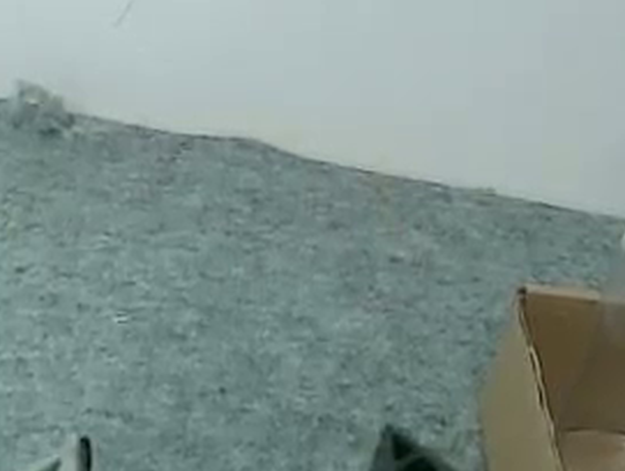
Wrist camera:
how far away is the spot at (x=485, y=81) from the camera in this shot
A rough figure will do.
Roughly 18 in.
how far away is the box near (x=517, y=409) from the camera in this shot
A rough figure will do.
Roughly 12 in.
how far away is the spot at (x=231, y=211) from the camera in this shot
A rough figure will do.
Roughly 17 in.
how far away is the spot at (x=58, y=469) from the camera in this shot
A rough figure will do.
Roughly 5 in.
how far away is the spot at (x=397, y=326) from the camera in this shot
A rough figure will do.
Roughly 15 in.
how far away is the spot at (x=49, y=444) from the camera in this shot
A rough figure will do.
Roughly 12 in.
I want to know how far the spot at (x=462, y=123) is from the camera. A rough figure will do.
Roughly 19 in.
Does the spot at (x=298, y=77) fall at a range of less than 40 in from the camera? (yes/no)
Yes.
